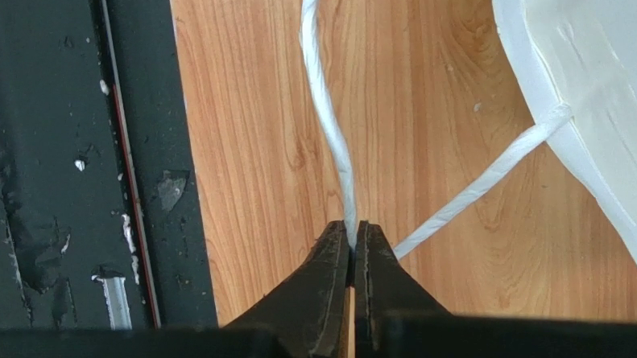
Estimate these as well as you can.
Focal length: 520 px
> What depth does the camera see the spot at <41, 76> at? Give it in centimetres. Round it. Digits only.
28
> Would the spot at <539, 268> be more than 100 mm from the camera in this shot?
yes
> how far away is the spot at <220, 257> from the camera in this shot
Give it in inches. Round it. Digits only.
12
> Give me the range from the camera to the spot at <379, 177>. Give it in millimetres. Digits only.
294
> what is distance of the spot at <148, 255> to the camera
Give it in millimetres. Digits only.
304
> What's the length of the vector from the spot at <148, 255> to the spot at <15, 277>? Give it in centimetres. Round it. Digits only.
7
